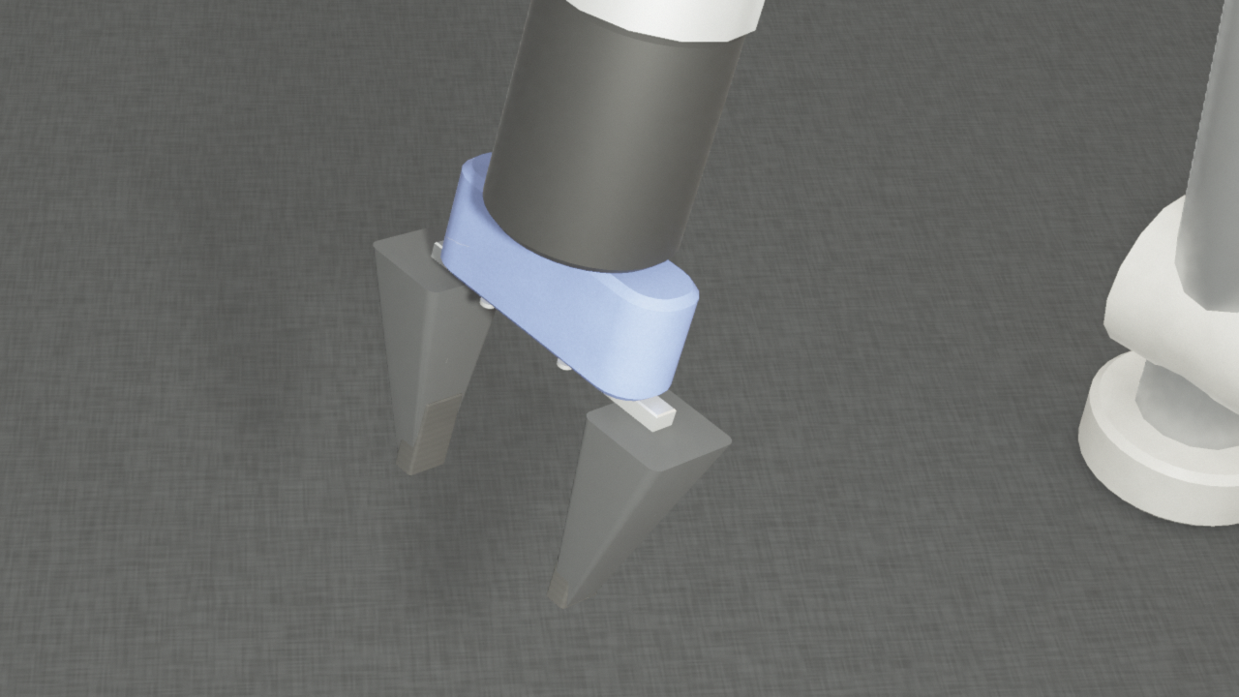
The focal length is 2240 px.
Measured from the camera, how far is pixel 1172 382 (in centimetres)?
110.9

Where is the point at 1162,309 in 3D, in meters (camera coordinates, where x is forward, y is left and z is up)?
(1.084, -0.263, 0.019)

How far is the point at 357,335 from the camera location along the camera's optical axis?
1.187 metres

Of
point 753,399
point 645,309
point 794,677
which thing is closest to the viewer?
point 645,309

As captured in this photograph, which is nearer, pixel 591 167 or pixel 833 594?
pixel 591 167

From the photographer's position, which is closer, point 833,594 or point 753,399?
point 833,594

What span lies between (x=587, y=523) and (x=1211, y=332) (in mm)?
512

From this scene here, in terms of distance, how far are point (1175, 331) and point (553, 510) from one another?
12.37 inches

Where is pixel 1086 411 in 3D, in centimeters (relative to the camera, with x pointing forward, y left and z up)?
(115.4, -24.1, -3.3)

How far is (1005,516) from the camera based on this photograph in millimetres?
1121

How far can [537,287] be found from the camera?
2.101ft

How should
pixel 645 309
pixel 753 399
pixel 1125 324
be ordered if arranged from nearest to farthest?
pixel 645 309, pixel 1125 324, pixel 753 399

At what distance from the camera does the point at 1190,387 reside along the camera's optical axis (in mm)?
1102

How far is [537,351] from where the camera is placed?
3.903 feet

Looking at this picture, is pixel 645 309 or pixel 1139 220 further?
pixel 1139 220

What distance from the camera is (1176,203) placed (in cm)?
110.1

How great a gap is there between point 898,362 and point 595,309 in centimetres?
60.4

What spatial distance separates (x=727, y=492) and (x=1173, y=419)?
22.6 centimetres

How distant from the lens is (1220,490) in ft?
3.634

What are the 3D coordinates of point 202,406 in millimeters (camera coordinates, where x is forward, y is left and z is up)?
(1134, 211, -29)

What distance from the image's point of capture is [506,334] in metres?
1.199

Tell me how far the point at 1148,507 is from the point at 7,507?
56.1 centimetres

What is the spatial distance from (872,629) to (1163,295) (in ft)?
0.707
